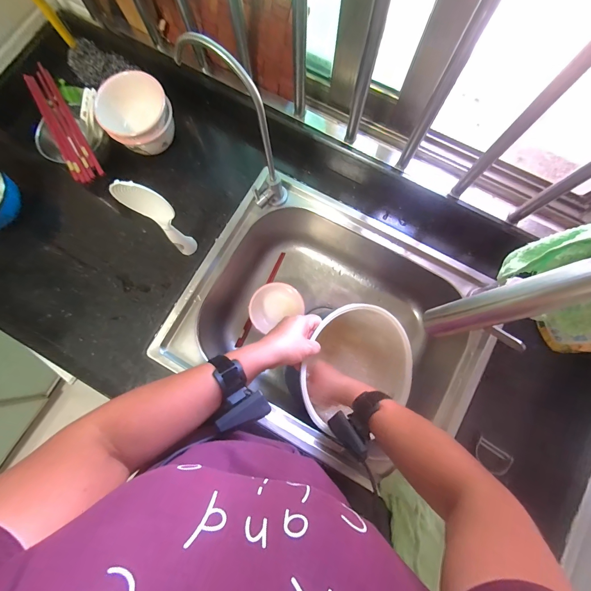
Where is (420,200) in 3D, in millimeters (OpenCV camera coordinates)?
(217, -165, 529)

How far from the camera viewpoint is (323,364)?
0.523 metres

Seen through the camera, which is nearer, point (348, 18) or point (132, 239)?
point (348, 18)

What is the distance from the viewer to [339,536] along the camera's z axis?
20.3 centimetres

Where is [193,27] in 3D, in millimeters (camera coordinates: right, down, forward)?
(-162, -425, 485)

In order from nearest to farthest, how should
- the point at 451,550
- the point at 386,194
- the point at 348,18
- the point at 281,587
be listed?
the point at 281,587 → the point at 451,550 → the point at 348,18 → the point at 386,194

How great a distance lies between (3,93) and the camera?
21.78 inches

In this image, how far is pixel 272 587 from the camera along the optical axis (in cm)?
17.4

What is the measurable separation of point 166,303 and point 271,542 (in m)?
0.413

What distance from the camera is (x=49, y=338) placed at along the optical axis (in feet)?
1.671

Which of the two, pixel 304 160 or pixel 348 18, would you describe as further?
pixel 304 160

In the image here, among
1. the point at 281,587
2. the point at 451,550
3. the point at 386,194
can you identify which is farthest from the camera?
the point at 386,194

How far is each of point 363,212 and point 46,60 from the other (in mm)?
653

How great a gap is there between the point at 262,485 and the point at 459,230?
19.55 inches

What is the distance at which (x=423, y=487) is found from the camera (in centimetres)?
35.7

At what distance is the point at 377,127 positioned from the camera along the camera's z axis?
0.553 metres

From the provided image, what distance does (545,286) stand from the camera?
184mm

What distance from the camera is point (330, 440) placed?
494 mm

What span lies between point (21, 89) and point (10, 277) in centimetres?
35.1

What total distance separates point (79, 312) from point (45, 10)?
52.7 centimetres

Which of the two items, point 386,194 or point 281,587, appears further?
point 386,194

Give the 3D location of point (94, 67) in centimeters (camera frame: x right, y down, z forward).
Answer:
(-37.1, -42.1, 56.5)

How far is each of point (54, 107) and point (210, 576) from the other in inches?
28.02
